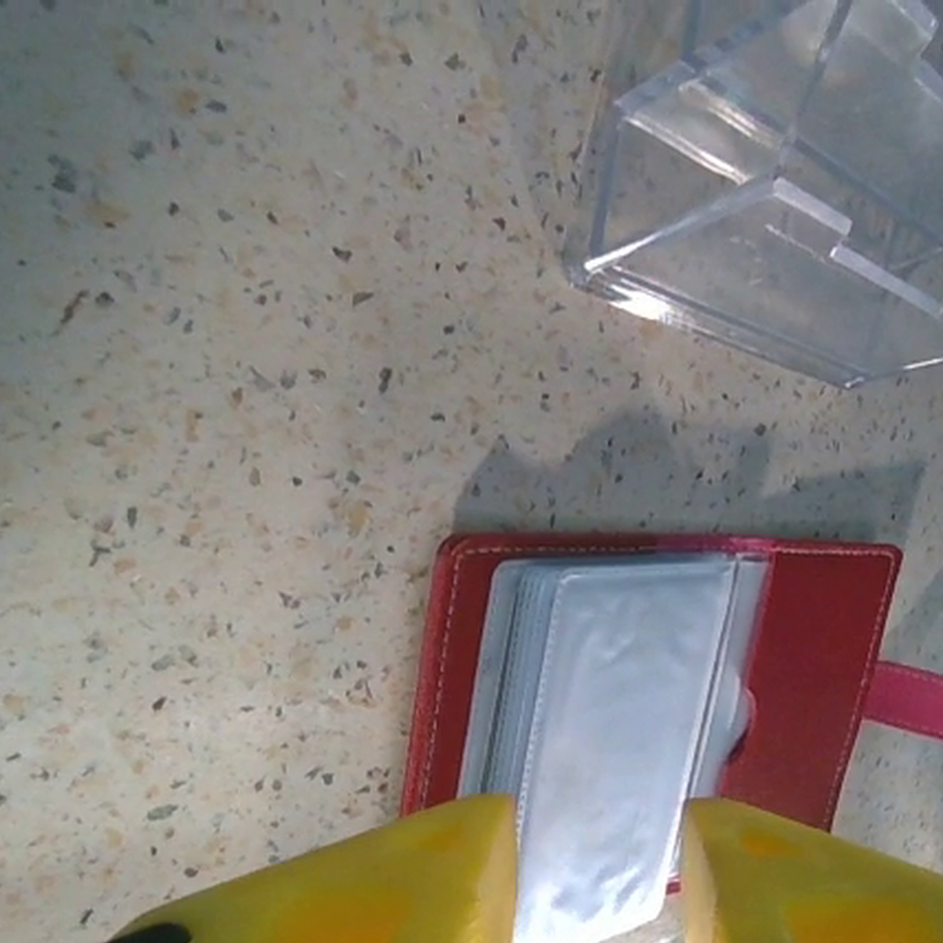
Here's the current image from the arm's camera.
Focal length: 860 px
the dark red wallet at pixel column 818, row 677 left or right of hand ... right
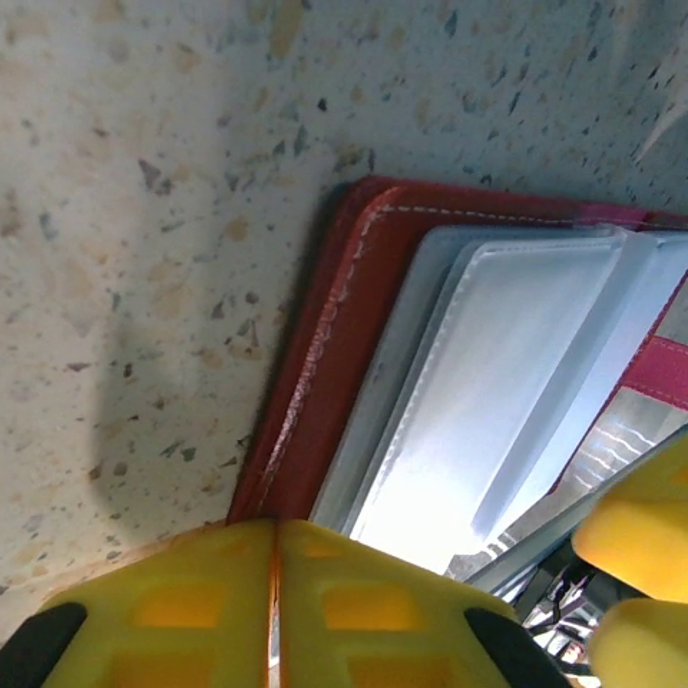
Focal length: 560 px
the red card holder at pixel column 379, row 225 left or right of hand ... right
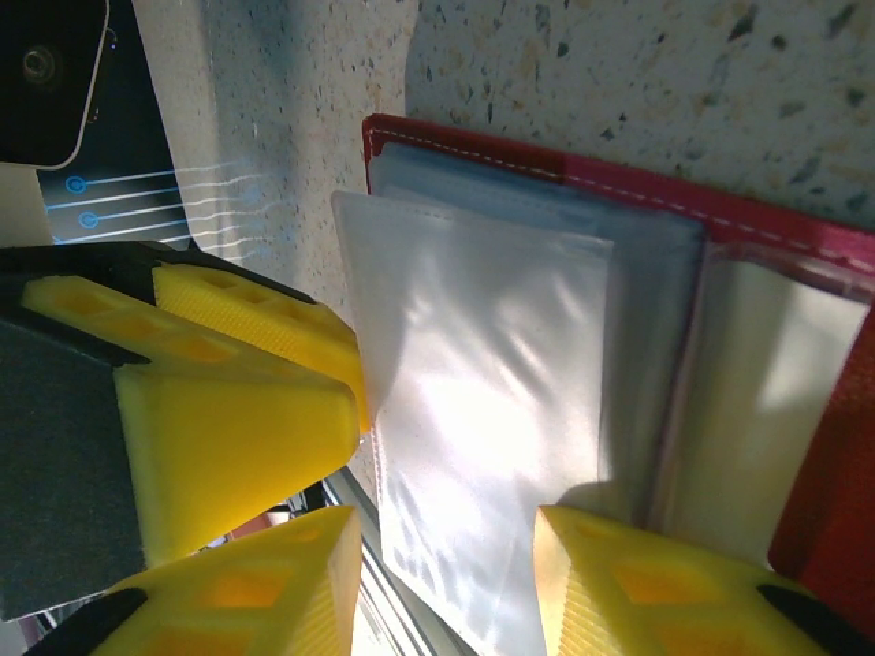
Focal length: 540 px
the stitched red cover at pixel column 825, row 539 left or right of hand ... right
